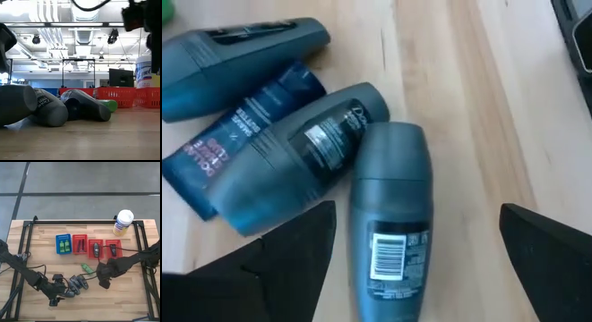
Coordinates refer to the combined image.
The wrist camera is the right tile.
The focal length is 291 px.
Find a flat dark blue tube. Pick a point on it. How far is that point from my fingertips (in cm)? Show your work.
Where the fingertips would meet: at (419, 214), depth ~ 11.0 cm
Flat dark blue tube: at (239, 130), depth ~ 16.0 cm
Ahead = object depth - fingertip depth = 16.0 - 11.0 = 5.0 cm
Right of the fingertips ~ -9.5 cm
Down from the fingertips ~ -3.7 cm
Straight-line distance = sqrt(ahead**2 + right**2 + down**2) = sqrt(5.0**2 + (-9.5)**2 + (-3.7)**2) = 11.4 cm
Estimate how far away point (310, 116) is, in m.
0.154
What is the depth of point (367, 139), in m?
0.150
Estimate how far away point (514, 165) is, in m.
0.198
